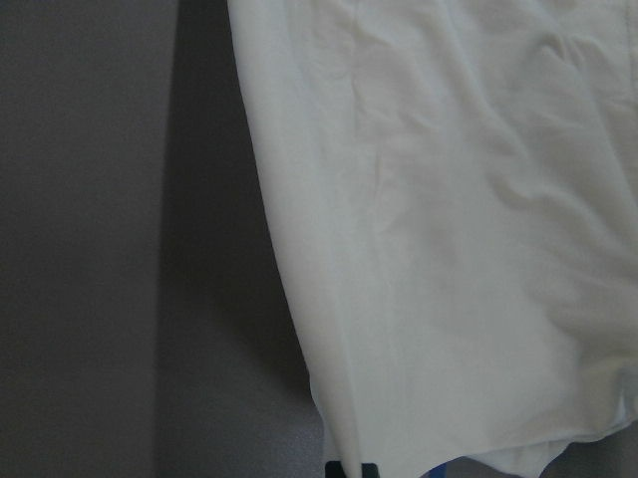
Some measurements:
Give me the depth of point (30, 327). 8.1 inches
Estimate the real-world distance between point (218, 111) and point (30, 327). 5.2 inches
Which one's nearer, point (600, 53) or point (70, 241)? point (70, 241)
Checking: how far is point (448, 45) from my camera right now? 10.7 inches
What's the depth of point (482, 70) in this frame? 11.2 inches
Compute the depth of point (498, 27) in camera coordinates. 11.5 inches
What's the z-distance of point (218, 111) from the camera? 9.1 inches
